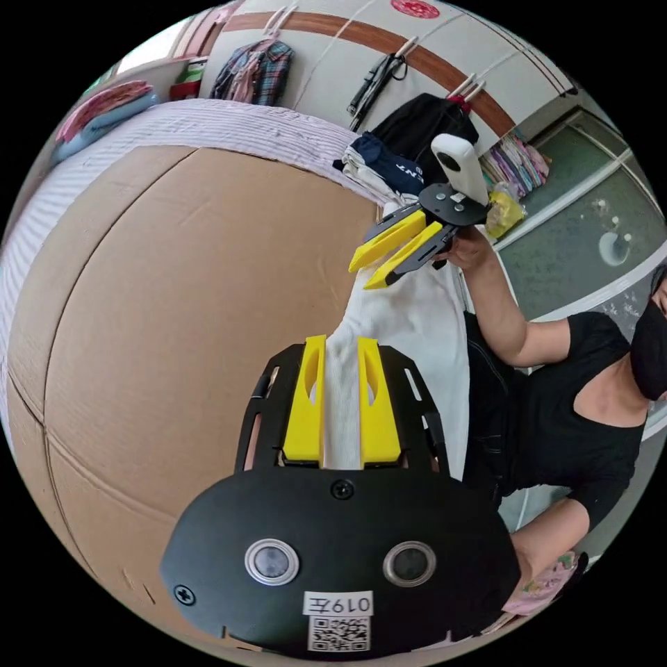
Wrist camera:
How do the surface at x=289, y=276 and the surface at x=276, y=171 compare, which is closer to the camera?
surface at x=289, y=276
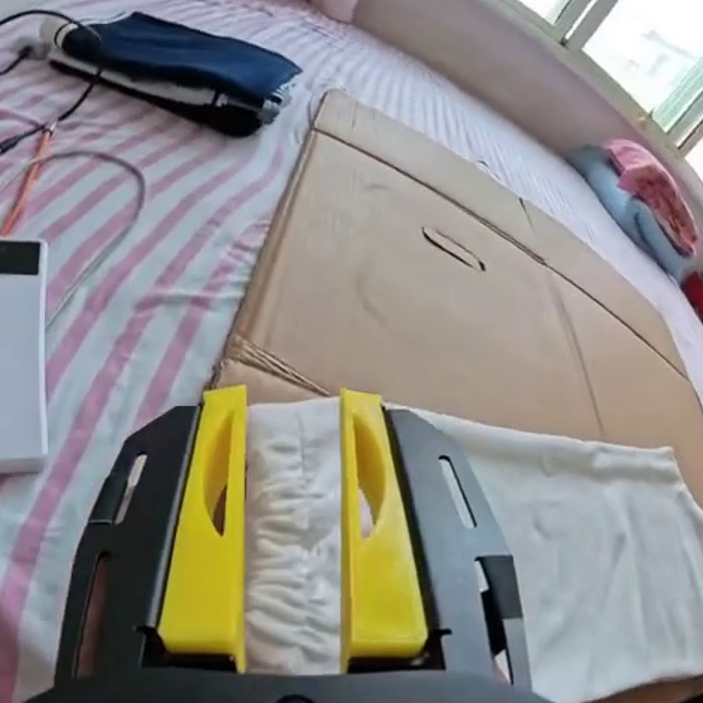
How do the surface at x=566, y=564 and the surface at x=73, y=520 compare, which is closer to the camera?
surface at x=73, y=520
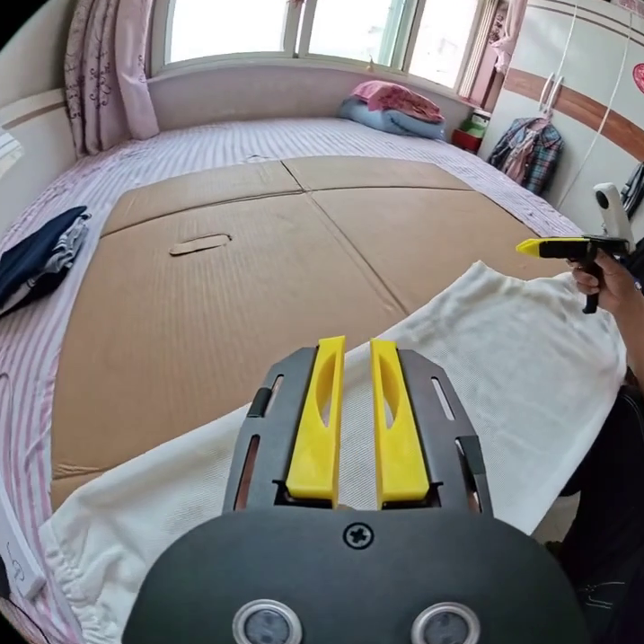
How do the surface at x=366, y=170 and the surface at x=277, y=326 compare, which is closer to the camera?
surface at x=277, y=326
